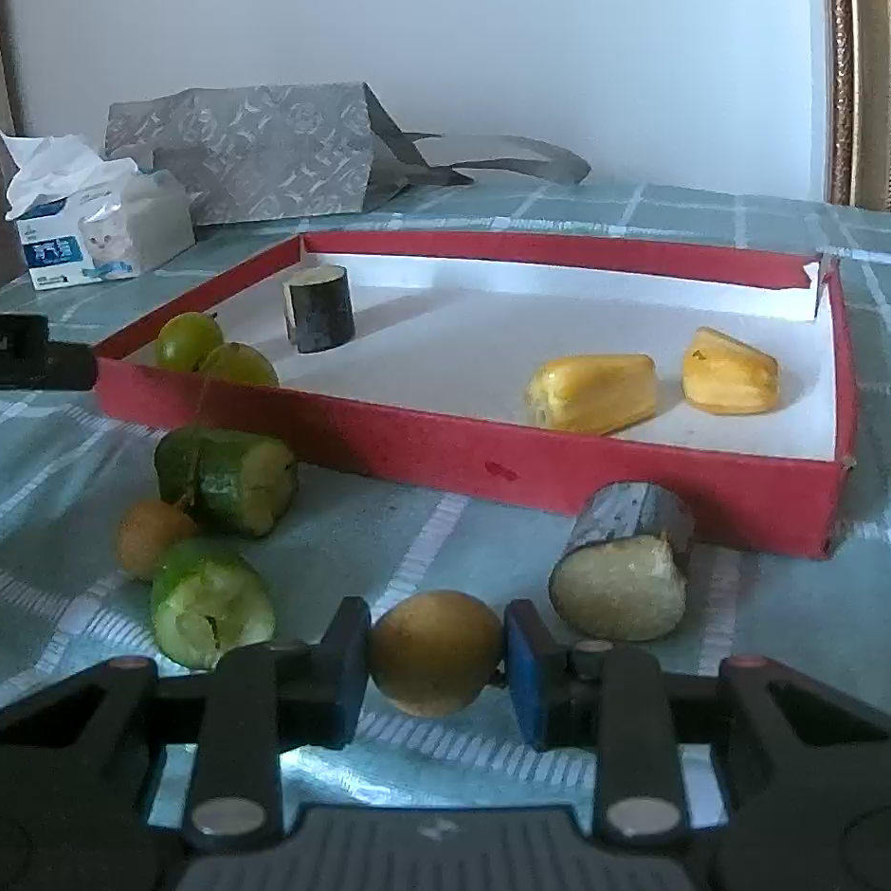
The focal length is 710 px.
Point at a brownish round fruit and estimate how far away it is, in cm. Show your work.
Pixel: (436, 652)
Opposite edges: (436, 590), (436, 716)
Size in the image = 716 - 590 = 126 px
True size ≈ 2.4 cm
Distance from the camera = focal length * true size / size in the image = 710 * 2.4 / 126 = 13.5 cm
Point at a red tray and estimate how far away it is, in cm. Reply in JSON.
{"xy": [458, 448], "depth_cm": 22.7}
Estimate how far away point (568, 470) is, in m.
0.211
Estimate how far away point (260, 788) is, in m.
0.062
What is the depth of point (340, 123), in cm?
56.1
